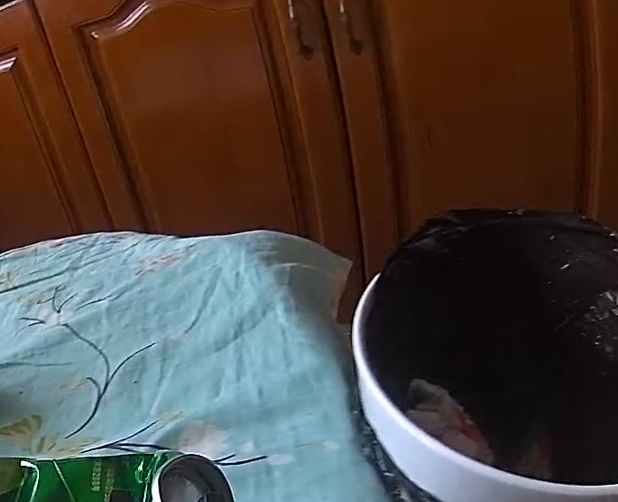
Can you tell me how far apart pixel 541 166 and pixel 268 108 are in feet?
1.380

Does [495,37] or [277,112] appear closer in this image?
[495,37]

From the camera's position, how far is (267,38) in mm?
781

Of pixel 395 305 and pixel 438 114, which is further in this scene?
pixel 438 114

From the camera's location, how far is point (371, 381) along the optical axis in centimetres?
23.1

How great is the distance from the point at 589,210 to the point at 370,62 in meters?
0.397

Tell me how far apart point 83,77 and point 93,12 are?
0.121 metres

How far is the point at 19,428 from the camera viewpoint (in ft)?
0.876

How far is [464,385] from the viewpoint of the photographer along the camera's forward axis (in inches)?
13.34

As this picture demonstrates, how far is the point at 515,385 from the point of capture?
344 mm

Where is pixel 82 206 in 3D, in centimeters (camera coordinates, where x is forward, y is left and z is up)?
(99.8, 42.2, 9.4)

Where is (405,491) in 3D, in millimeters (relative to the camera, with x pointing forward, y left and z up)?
(211, -43, -94)

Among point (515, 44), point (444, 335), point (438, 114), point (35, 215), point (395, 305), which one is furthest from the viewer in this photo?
point (35, 215)

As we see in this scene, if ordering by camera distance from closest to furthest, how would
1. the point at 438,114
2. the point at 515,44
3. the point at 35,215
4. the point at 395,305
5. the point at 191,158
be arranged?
1. the point at 395,305
2. the point at 515,44
3. the point at 438,114
4. the point at 191,158
5. the point at 35,215

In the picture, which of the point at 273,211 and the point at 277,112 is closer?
the point at 277,112

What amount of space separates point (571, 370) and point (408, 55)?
54.6cm

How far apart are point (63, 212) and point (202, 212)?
0.294 m

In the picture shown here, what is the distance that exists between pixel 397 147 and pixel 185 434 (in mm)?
665

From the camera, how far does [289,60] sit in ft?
2.605

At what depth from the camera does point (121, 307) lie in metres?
0.361

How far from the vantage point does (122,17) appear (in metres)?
0.793

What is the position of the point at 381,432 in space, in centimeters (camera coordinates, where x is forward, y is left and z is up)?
(22.8, -3.3, -7.5)

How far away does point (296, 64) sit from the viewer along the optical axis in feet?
2.611
